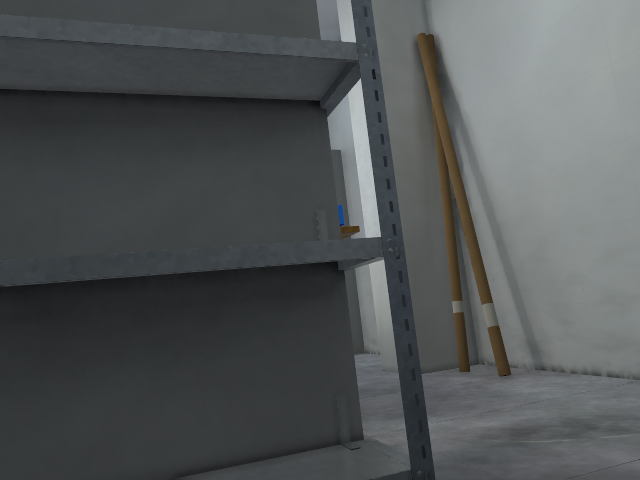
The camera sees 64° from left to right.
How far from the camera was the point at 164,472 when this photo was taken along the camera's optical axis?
1103 mm

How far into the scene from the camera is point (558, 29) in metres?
2.179

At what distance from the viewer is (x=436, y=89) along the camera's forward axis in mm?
2872

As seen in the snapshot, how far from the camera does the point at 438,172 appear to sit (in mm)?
2956

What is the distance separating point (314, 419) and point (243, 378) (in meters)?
0.202

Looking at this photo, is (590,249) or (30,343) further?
(590,249)

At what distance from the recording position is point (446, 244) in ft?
9.024

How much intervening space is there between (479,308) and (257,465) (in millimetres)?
1955

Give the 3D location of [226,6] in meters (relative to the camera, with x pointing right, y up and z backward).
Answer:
(-0.241, 0.602, -1.308)

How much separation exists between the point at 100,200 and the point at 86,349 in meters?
0.330

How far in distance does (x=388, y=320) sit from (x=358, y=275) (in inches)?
56.38

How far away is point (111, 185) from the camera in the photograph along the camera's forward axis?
1162 millimetres

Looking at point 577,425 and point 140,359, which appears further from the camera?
point 577,425

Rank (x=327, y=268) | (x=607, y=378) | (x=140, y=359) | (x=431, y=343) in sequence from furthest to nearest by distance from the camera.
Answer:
(x=431, y=343) → (x=607, y=378) → (x=327, y=268) → (x=140, y=359)

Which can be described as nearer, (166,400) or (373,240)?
(373,240)

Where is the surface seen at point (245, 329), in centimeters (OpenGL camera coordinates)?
(-17.8, -21.3, -121.1)

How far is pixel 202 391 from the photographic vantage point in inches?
45.51

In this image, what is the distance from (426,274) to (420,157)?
26.71 inches

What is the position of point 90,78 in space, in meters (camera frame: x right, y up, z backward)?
(-0.507, 0.357, -1.122)

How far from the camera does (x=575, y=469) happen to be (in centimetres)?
106.5

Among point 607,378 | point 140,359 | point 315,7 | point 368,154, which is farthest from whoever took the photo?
point 368,154

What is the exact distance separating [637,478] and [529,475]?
0.641 feet

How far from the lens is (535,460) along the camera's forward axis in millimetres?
1148
